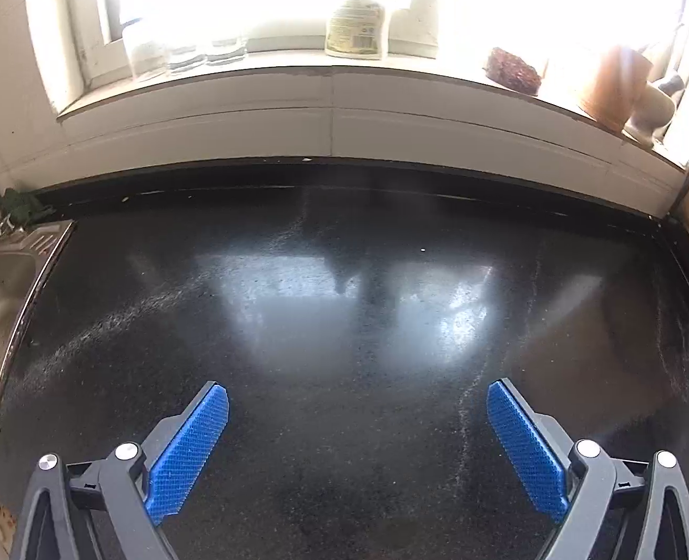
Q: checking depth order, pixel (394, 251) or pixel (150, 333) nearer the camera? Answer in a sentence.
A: Between pixel (394, 251) and pixel (150, 333), the one more in the foreground is pixel (150, 333).
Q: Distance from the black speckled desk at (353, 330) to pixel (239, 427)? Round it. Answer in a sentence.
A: Pixel (239, 427) and the black speckled desk at (353, 330) sit about 14 centimeters from each other.
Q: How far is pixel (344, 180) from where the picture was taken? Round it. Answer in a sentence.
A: Pixel (344, 180) has a depth from the camera of 43 centimeters.
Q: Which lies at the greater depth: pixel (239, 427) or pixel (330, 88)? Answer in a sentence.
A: Between pixel (239, 427) and pixel (330, 88), the object deeper in the scene is pixel (330, 88).
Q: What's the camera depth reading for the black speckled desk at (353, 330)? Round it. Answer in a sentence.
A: The black speckled desk at (353, 330) has a depth from the camera of 31 centimeters.
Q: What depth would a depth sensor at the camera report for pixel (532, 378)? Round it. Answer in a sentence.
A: In this image, the depth of pixel (532, 378) is roughly 28 centimeters.
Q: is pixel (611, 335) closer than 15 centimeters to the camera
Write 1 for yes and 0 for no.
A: 0
